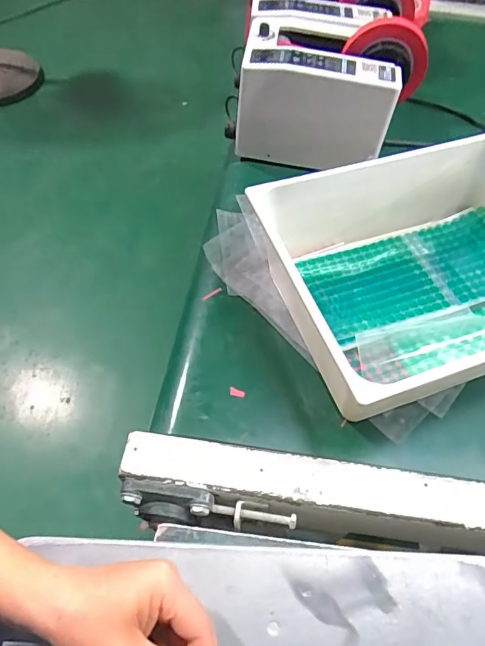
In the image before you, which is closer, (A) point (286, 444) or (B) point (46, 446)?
(A) point (286, 444)

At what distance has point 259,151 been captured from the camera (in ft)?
2.331

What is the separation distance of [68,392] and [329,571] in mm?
1163

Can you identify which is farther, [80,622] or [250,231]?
[250,231]

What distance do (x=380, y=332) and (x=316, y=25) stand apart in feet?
1.544

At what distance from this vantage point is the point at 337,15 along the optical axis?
0.710m

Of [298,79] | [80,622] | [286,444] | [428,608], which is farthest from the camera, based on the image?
[298,79]

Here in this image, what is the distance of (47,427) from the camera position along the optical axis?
1.316 metres

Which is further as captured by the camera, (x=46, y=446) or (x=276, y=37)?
(x=46, y=446)

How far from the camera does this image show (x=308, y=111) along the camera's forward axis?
2.166 feet

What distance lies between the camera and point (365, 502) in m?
0.446

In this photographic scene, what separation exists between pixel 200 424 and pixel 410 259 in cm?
34.8

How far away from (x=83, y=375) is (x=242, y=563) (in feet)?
4.008

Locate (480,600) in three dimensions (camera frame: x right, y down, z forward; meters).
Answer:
(0.157, 0.183, 0.292)

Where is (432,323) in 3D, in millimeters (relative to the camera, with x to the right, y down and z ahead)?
(229, 2, 555)

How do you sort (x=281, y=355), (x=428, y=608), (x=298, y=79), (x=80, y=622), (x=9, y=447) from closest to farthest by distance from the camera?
1. (x=80, y=622)
2. (x=428, y=608)
3. (x=281, y=355)
4. (x=298, y=79)
5. (x=9, y=447)

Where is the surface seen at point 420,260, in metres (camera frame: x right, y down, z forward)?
(0.236, -0.081, 0.613)

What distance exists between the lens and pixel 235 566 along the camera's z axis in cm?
30.6

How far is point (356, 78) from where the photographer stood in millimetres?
628

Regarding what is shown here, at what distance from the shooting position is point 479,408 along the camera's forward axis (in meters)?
0.508

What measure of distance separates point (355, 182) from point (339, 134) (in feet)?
0.473

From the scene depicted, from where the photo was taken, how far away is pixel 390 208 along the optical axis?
0.625m

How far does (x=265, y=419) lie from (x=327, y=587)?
0.713ft
